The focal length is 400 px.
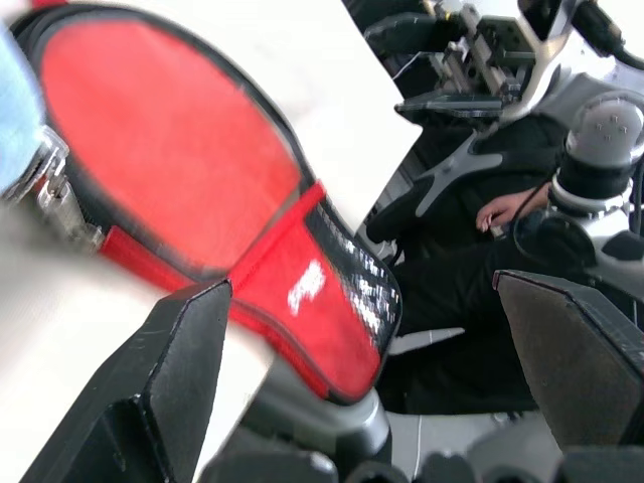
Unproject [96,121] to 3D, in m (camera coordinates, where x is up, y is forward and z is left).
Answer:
(0.057, 0.184, 0.106)

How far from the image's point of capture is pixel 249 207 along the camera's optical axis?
24.6 centimetres

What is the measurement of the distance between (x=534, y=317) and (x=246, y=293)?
15.5 cm

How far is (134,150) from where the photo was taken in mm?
196

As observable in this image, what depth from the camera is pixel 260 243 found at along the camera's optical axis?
0.239 meters

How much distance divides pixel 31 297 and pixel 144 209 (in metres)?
0.058

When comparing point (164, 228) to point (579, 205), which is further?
point (579, 205)

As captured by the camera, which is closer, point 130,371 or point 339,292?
point 130,371

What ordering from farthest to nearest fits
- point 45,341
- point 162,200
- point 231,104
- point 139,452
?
point 231,104 > point 162,200 > point 45,341 > point 139,452

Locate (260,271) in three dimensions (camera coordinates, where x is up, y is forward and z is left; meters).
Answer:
(-0.016, 0.230, 0.036)

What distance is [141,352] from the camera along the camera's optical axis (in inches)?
2.58

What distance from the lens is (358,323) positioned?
0.281 m

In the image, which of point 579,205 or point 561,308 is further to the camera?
point 579,205

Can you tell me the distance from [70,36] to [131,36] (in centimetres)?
4.1

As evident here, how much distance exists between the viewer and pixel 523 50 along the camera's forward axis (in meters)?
0.246

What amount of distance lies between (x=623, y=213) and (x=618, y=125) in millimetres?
83

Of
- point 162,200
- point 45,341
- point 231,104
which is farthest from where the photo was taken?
point 231,104

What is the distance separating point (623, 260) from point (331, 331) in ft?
0.861

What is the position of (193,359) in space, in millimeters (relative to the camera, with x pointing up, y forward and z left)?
(-23, 77, 25)

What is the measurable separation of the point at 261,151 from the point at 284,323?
124 millimetres

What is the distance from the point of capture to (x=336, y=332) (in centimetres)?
26.0

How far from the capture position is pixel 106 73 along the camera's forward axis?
20.1 centimetres

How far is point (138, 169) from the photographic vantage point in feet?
0.632
